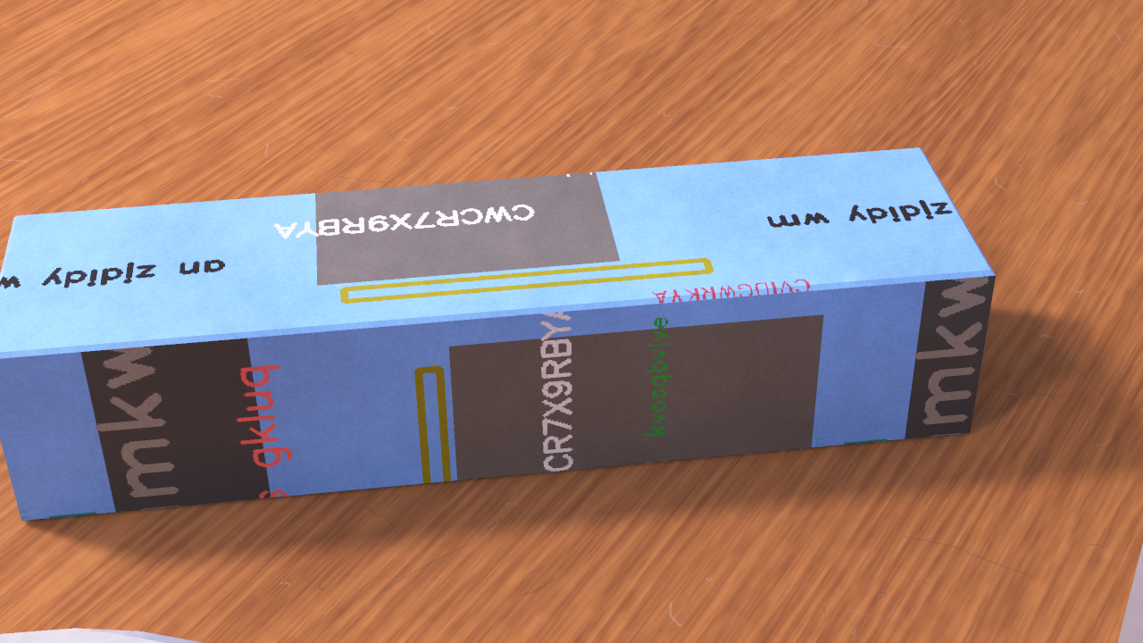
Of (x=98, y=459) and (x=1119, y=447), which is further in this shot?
(x=1119, y=447)

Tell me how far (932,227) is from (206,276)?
0.448 feet

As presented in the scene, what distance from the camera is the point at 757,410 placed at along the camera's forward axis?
0.329 m

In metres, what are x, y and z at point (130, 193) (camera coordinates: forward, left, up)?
(0.416, 0.106, 0.031)

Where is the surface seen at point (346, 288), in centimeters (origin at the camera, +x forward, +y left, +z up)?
(31.4, 4.1, 0.6)

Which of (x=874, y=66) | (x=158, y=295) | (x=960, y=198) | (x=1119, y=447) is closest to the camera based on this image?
(x=158, y=295)

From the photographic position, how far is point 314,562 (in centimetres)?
31.2

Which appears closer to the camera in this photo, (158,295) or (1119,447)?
(158,295)

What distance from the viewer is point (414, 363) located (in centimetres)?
31.1

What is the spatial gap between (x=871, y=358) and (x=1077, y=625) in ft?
0.200

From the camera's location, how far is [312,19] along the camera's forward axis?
49.1 centimetres

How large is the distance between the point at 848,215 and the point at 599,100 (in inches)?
5.22

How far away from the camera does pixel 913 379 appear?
1.080 feet

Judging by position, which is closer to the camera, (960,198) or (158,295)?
(158,295)

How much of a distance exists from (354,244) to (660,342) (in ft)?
0.200

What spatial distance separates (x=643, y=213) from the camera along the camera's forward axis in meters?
0.334

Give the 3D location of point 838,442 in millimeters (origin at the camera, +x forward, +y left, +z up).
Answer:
(336, -52, -23)

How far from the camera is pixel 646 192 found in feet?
1.116

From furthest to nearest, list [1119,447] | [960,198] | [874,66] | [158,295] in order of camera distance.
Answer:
[874,66] > [960,198] > [1119,447] > [158,295]

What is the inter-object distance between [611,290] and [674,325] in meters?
0.013

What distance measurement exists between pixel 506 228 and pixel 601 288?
2.7 cm

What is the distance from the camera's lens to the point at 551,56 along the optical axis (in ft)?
1.546

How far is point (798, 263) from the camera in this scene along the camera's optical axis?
0.319 meters
